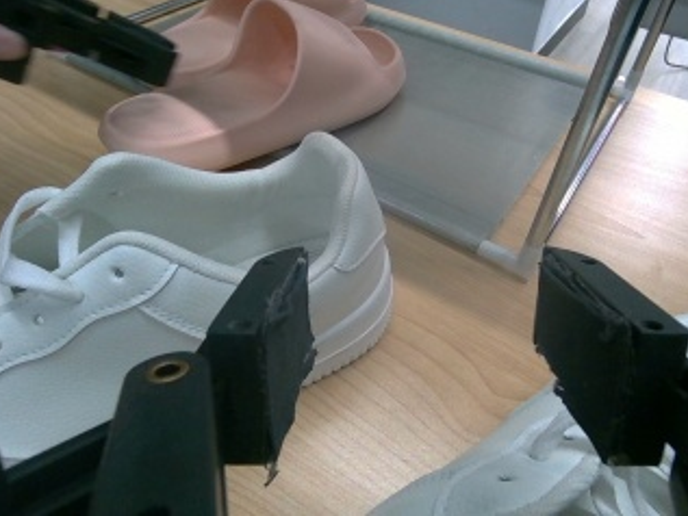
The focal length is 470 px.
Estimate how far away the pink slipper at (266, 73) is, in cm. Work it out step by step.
Physical size ≈ 22.8 cm
Endpoints: (101, 132), (381, 33)
Apparent size = √((381 - 101)² + (132 - 33)²) = 297 px
Distance from the camera = focal length × physical size / apparent size = 470 × 22.8 / 297 = 36.1 cm
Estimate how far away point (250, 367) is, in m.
0.07
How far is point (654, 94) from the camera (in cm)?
44.0
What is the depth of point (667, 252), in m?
0.31
